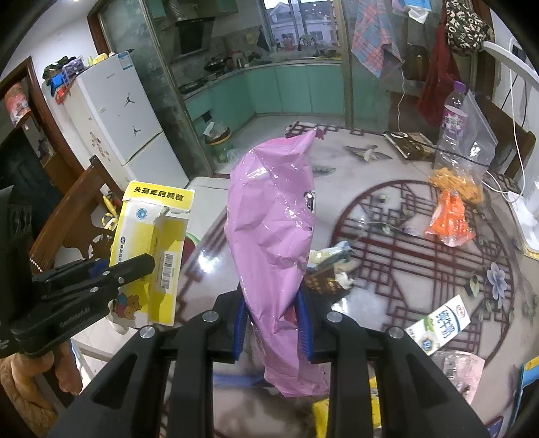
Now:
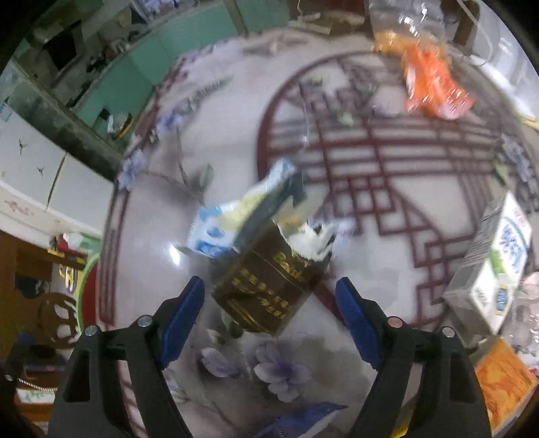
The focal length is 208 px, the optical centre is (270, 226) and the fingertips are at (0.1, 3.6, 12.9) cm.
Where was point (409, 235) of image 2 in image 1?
[389, 299]
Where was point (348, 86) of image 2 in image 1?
[397, 208]
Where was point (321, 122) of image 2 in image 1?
[372, 227]
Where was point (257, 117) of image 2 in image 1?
[341, 209]
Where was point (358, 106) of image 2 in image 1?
[397, 224]
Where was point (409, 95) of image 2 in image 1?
[429, 226]
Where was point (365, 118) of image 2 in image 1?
[397, 232]
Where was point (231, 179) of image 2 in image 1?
[318, 239]
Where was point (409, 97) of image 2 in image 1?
[429, 226]
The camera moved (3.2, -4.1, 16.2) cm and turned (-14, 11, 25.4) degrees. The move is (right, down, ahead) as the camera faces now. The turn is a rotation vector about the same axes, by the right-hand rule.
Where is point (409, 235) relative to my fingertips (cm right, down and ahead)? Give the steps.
Same point in image 1: (389, 299)
Lens distortion: too large to triangulate
Estimated depth ≈ 13.4 cm
Right of the camera ≈ 10.8 cm
Down from the camera ≈ 0.7 cm
From the fingertips = (right, down, depth) − fingertips = (10.8, 0.7, 13.4) − (0.1, 3.6, 12.9) = (10.7, -2.9, 0.5) cm
Would closing now pinch that exact spot? no
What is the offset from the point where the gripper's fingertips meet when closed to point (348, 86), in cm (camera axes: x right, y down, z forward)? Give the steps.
Same point in image 1: (397, 208)
Lens distortion: too large to triangulate
Estimated depth ≈ 19.6 cm
Right of the camera ≈ 9.5 cm
Down from the camera ≈ -17.1 cm
From the fingertips = (right, down, depth) − fingertips = (9.5, -17.1, 19.6) − (0.1, 3.6, 12.9) = (9.4, -20.7, 6.7) cm
Would closing now pinch that exact spot? no
